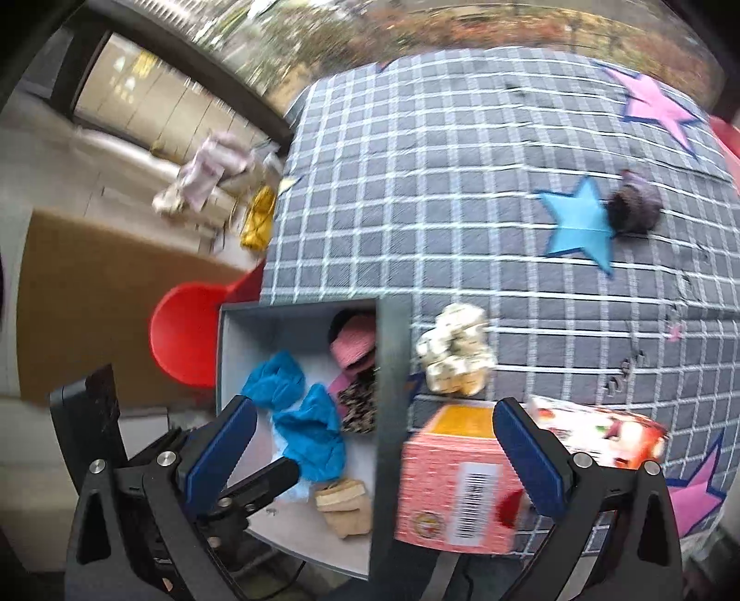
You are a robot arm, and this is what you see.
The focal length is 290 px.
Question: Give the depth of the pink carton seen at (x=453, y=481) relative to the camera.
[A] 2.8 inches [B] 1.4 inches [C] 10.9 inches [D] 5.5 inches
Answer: D

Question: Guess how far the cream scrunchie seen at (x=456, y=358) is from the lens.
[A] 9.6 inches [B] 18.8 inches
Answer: A

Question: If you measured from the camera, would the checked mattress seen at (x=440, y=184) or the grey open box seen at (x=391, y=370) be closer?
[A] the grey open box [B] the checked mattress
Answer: A

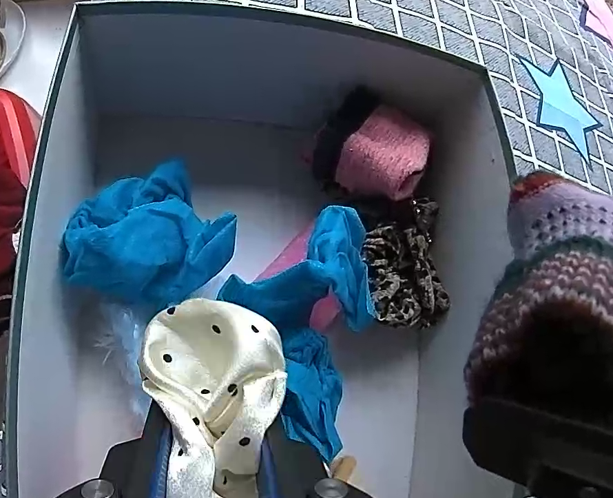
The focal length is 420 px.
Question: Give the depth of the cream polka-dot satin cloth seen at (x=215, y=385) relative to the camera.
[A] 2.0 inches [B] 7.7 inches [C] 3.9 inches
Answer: C

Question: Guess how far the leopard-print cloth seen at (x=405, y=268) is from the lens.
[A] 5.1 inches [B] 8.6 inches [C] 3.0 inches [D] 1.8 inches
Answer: B

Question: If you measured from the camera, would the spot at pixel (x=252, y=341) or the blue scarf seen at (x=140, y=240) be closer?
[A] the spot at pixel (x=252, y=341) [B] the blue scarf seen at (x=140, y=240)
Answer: A

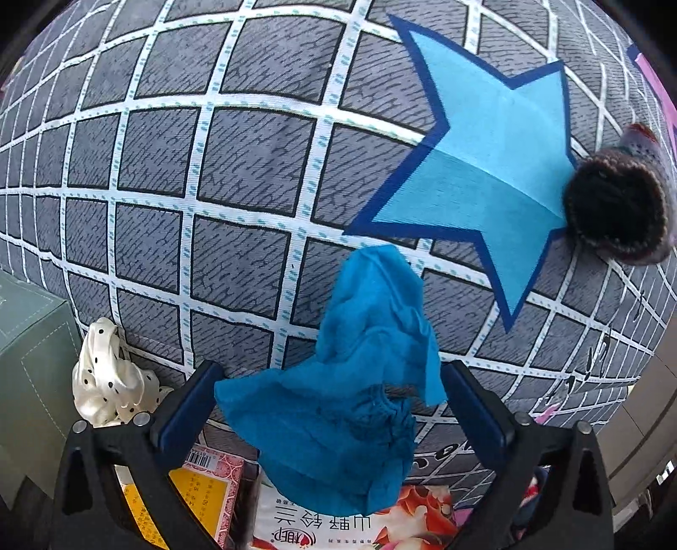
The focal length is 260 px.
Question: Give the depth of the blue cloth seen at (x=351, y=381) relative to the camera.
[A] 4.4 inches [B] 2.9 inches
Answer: B

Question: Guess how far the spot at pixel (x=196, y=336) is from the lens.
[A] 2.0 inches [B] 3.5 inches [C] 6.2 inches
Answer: B

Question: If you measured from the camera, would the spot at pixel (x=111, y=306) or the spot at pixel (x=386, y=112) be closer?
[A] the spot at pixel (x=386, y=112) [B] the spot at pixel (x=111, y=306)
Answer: A

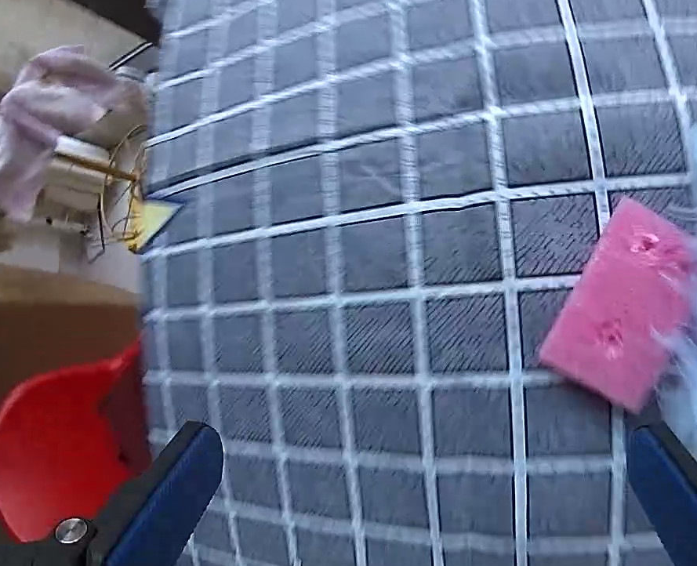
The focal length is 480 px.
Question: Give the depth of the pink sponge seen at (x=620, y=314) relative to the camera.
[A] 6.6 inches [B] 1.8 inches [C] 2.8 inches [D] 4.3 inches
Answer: A

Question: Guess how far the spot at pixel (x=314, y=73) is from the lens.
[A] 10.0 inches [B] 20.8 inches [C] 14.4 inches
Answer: A

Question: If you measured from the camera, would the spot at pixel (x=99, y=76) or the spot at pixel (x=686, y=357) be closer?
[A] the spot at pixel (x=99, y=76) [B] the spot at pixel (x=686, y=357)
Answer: B

